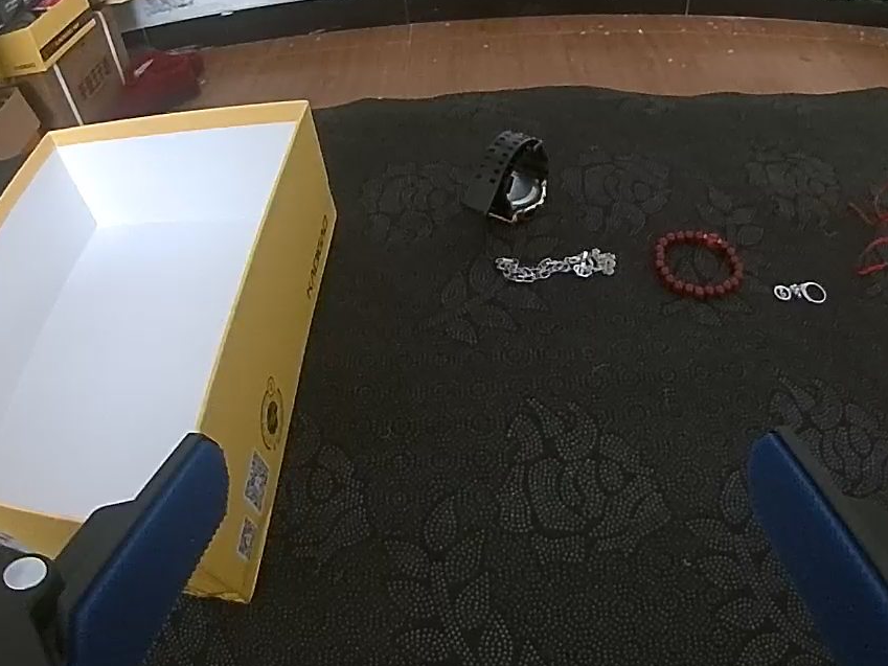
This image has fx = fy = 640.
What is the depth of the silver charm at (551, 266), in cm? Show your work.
Physical size ≈ 8.4 cm
Endpoints: (499, 271), (615, 260)
Size in pixels = √((615 - 499)² + (271 - 260)²) = 117 px
Depth = focal length × physical size / size in pixels = 640 × 8.4 / 117 = 45.9 cm
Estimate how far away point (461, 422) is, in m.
0.370
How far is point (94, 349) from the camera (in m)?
0.410
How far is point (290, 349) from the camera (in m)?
0.376
